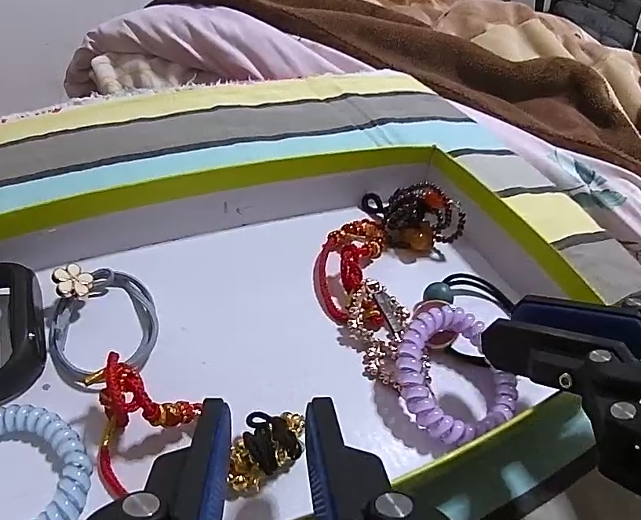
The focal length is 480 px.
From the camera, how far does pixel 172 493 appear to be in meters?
0.077

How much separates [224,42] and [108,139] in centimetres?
30.0

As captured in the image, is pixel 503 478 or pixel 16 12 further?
pixel 16 12

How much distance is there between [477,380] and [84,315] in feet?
0.523

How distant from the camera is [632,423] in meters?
0.092

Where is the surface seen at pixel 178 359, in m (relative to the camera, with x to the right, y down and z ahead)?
(-0.052, 0.036, 0.169)

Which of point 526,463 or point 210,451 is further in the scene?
point 526,463

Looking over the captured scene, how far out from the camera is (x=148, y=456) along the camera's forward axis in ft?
0.451

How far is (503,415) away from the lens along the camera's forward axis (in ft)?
0.541

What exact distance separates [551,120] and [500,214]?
428mm

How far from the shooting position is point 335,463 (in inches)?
3.57

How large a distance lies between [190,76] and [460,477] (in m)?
0.544

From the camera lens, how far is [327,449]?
0.312 ft

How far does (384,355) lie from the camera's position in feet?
0.591

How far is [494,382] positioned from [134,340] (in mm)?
142

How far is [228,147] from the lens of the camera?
29.3cm

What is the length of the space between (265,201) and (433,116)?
20.1 centimetres

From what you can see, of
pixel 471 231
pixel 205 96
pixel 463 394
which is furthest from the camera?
pixel 205 96

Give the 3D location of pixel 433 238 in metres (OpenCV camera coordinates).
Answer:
(0.057, -0.011, 0.238)

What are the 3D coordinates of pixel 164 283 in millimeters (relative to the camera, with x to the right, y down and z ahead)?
(-66, 10, 196)

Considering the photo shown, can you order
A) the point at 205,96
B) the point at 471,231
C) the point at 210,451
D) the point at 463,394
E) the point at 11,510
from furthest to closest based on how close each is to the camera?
the point at 205,96 → the point at 471,231 → the point at 463,394 → the point at 11,510 → the point at 210,451

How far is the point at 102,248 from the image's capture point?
0.201 metres

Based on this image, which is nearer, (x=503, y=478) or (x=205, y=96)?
(x=503, y=478)
